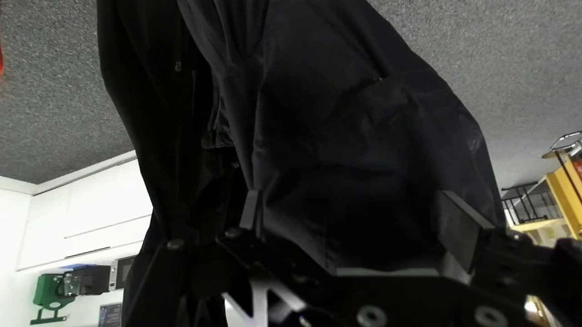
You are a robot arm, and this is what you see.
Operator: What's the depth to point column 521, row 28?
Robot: 6.7 ft
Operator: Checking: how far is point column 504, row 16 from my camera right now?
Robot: 6.3 ft
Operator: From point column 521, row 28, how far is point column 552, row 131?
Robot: 8.3 ft
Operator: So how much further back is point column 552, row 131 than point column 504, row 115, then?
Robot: 1.9 ft
